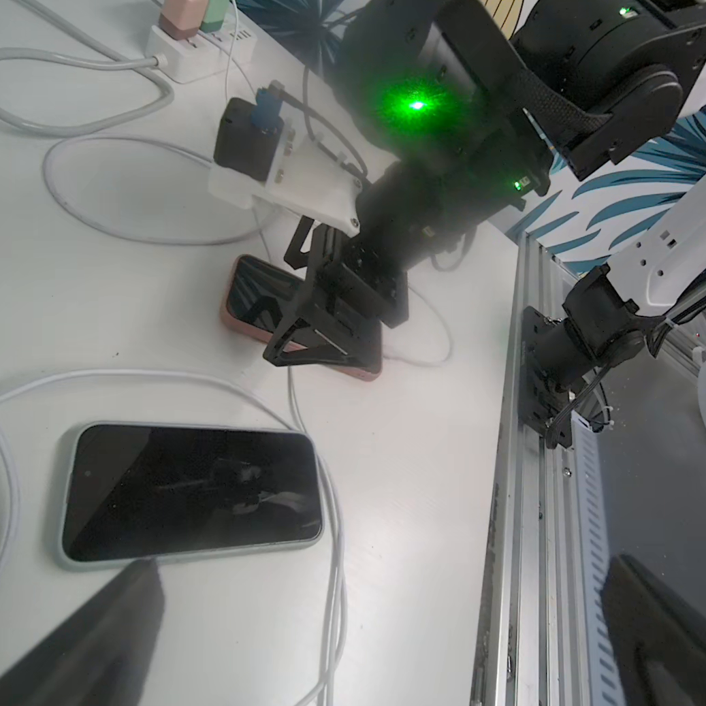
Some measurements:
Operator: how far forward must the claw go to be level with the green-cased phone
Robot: ~0.140 metres
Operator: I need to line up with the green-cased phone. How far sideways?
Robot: 0.113 metres to the left
